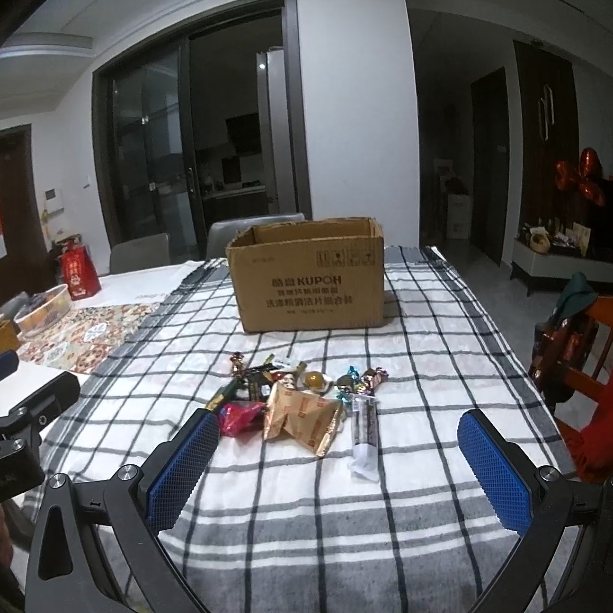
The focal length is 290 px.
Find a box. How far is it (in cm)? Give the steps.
Position in the image: (298, 276)
Endpoints: (231, 278), (383, 271)
Size in the image = √((383 − 231)² + (278 − 271)²) = 152 px
Physical size ≈ 22.9 cm
Distance = focal length × physical size ÷ size in the image = 290 × 22.9 ÷ 152 = 43.7 cm
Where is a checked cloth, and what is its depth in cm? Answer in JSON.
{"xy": [277, 528], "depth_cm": 20.5}
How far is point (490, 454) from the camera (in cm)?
8.0
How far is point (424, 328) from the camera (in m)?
0.462
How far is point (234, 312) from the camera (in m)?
0.552
